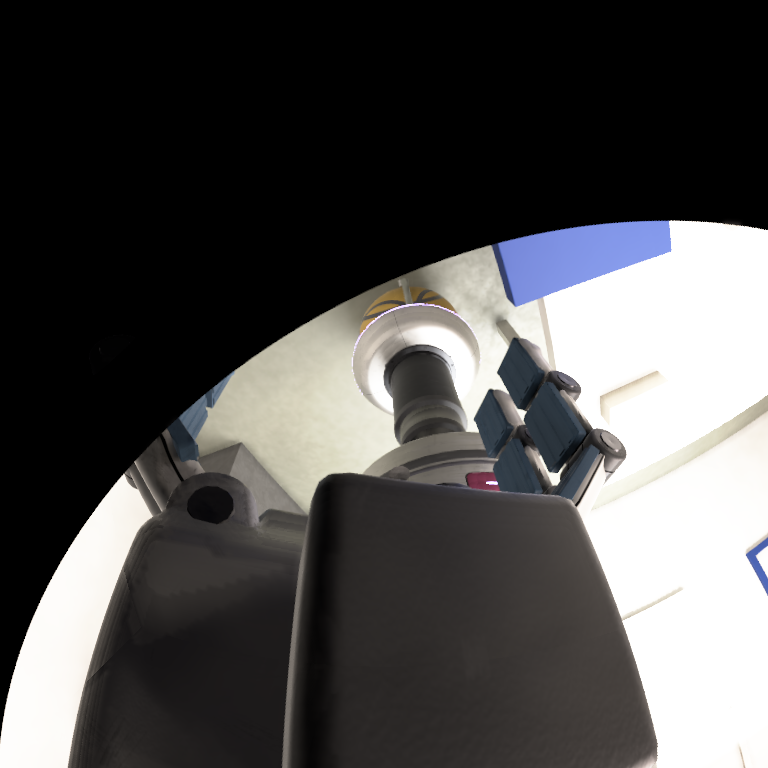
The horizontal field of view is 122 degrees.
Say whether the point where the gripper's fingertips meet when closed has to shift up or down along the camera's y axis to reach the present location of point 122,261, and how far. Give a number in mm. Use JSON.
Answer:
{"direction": "up", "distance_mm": 19}

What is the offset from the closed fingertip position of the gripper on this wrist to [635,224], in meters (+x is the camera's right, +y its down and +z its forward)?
(0.348, -0.205, 0.223)

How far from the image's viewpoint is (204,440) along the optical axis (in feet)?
5.221

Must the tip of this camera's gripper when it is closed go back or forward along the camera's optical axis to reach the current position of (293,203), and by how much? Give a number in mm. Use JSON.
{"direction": "back", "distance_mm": 82}

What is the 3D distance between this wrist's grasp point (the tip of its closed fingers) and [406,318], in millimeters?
759

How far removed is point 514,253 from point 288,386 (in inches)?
46.66

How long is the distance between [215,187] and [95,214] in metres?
0.035

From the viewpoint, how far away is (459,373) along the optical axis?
37.83 inches

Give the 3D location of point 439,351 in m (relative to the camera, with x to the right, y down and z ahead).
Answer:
(0.142, -0.083, 0.910)

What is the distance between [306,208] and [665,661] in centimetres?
239.0

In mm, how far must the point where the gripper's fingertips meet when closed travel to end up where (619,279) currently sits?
497

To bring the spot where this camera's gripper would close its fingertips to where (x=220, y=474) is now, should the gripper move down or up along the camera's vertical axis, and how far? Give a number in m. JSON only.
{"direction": "down", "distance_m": 0.027}

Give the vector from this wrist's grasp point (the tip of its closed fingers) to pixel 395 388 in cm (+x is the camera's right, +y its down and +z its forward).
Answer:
(3.3, 2.2, 70.7)

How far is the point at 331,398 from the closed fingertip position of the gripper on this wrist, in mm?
1347

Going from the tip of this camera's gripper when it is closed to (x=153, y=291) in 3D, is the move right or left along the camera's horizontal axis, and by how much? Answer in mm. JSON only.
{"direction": "left", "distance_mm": 52}

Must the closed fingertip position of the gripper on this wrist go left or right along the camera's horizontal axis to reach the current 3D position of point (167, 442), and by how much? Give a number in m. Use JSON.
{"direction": "left", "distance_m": 0.035}

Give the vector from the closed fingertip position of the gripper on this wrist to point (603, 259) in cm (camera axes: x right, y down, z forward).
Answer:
(30.1, -15.6, 25.3)

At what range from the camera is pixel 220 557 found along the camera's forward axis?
4.1 centimetres

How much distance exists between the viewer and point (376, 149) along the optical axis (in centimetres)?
6.2

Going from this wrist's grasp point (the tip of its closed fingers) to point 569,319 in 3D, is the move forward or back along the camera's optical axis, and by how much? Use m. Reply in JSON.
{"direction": "forward", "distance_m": 0.340}
